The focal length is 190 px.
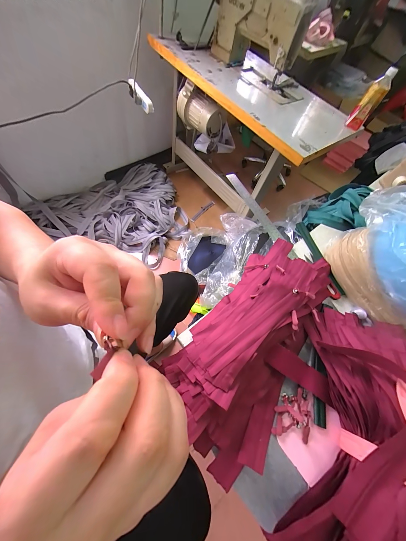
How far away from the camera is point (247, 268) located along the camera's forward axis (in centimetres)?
43.4

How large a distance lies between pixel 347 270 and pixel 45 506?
0.500 m

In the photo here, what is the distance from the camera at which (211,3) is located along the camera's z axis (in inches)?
37.14

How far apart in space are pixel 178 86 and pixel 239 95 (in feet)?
0.973

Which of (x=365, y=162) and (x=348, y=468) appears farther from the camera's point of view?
(x=365, y=162)

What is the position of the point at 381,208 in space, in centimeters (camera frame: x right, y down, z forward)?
(32.7, -11.4, 35.1)

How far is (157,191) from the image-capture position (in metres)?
1.271

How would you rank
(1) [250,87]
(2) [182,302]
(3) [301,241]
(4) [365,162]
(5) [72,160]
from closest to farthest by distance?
(3) [301,241]
(2) [182,302]
(4) [365,162]
(1) [250,87]
(5) [72,160]

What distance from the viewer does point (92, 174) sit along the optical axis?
1.238m

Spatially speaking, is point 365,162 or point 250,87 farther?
point 250,87

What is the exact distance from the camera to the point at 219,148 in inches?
45.61

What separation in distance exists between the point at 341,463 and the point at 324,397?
78 millimetres

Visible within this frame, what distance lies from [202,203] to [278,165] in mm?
599

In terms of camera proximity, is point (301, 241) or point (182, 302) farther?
point (182, 302)

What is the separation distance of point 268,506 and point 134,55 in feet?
5.077

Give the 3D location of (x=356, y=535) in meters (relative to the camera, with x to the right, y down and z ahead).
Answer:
(0.179, 0.310, 0.224)

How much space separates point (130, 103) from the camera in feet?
3.173

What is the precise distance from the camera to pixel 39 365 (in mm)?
251

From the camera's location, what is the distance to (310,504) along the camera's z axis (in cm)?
24.8

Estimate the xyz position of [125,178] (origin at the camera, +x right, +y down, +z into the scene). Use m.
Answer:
(-0.523, -0.624, 1.303)

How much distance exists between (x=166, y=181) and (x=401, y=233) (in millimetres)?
1284

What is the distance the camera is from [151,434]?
91 millimetres

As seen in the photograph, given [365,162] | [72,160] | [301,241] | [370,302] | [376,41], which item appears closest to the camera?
[370,302]
